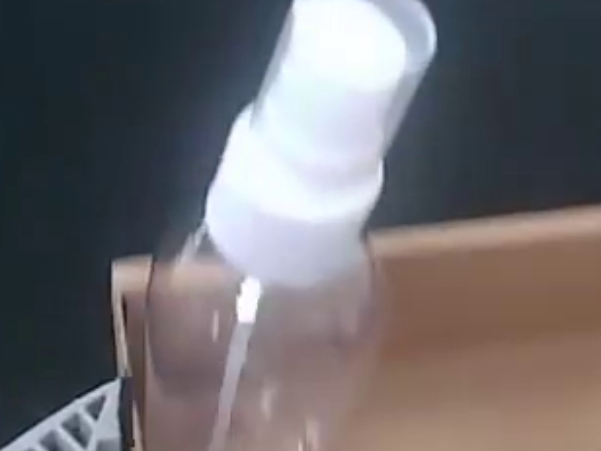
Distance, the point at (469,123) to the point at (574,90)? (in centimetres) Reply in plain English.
Straight-line distance, the point at (469,123) to the point at (574,90): 4.7 cm.
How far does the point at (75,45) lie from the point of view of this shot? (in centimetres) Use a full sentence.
Measured from the camera, the point at (75,45) is 31.6 cm away.
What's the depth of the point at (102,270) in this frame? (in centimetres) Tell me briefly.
The point at (102,270) sits 25.9 cm from the camera.
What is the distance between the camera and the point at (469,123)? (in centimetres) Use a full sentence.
The point at (469,123) lies at roughly 32.0 cm from the camera.
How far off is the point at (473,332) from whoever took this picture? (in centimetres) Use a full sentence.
Seen from the camera, the point at (473,332) lies at a depth of 25.4 cm.
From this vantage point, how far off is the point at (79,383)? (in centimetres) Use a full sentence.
The distance between the lens and the point at (79,383) is 23.4 cm.
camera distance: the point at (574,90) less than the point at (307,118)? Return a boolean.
False
